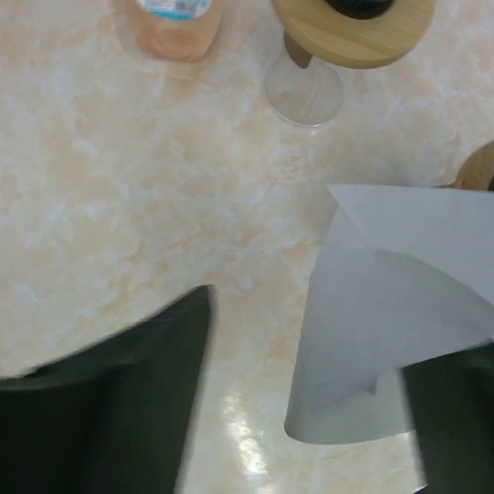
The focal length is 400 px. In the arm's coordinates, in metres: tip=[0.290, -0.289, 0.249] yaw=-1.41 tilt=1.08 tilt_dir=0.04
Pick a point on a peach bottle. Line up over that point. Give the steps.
Peach bottle: at (176, 30)
Spot straight below the gripper: (249, 316)
Offset right in the picture ≈ -0.073 m
Offset up in the picture ≈ 0.243 m
Picture right, in the arm's axes = (cos(yaw), sin(yaw)) = (cos(-1.41), sin(-1.41)) = (0.160, -0.987)
Picture up, in the arm's axes = (-sin(yaw), cos(yaw)) = (0.987, 0.160)
Move = offset right × picture right + offset up × picture up = -0.073 × (0.160, -0.987) + 0.243 × (0.987, 0.160) = (0.228, 0.111) m
Goal = tip + move = (0.290, -0.289) + (0.228, 0.111) = (0.518, -0.178) m
Length of the move = √(0.228² + 0.111²) = 0.254 m
Lined up to begin with (within 0.02 m)? 0.254 ≥ 0.02, so no
